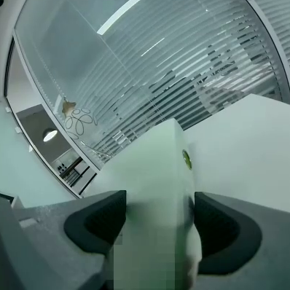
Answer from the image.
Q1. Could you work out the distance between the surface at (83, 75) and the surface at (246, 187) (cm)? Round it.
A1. 63 cm

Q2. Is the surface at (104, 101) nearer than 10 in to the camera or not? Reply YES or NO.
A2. NO

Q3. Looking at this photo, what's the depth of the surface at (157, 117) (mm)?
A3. 421 mm

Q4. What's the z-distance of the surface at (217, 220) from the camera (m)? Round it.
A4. 0.05 m

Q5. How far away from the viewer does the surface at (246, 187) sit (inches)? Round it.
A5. 4 in

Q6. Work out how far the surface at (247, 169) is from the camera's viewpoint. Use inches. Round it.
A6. 5 in

